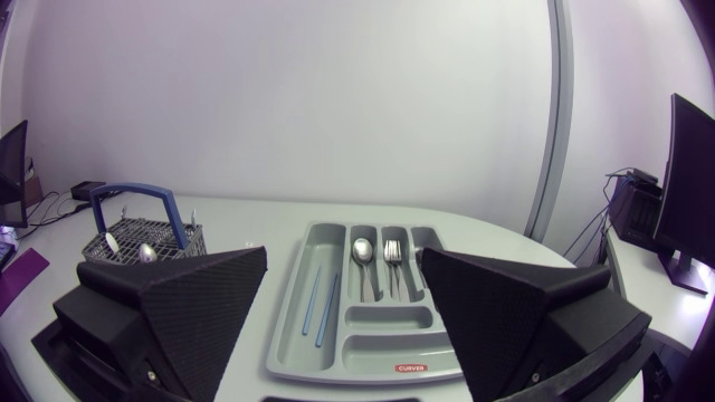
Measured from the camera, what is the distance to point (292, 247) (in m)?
0.559

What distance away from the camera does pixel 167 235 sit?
1.135 ft

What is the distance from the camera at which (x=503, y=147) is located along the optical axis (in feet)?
2.458

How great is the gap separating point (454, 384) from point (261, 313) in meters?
0.310

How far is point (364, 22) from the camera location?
620 millimetres

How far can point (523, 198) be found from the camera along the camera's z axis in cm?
81.5

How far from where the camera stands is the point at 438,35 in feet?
2.055

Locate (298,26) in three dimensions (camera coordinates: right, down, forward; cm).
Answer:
(-14.1, -47.2, 62.3)

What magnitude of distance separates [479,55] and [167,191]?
86.7 centimetres

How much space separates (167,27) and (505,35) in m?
1.162

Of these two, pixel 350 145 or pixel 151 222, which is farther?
pixel 350 145

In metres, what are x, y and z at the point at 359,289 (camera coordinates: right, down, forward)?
(0.021, 0.181, 0.429)

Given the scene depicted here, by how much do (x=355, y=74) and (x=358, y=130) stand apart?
167 millimetres

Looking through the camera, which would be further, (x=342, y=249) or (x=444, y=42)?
(x=444, y=42)

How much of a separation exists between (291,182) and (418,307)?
57.5 centimetres

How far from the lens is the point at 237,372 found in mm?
247

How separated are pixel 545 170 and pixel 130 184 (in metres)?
0.919

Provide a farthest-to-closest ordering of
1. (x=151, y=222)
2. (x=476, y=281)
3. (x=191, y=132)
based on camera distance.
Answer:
(x=191, y=132), (x=151, y=222), (x=476, y=281)

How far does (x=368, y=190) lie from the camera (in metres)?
0.804

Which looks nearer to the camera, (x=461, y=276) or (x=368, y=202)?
(x=461, y=276)

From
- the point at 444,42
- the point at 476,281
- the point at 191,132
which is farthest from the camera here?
the point at 191,132

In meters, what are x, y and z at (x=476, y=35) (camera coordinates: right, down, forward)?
(0.407, -0.483, 0.618)

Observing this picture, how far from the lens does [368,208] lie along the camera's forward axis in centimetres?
77.8
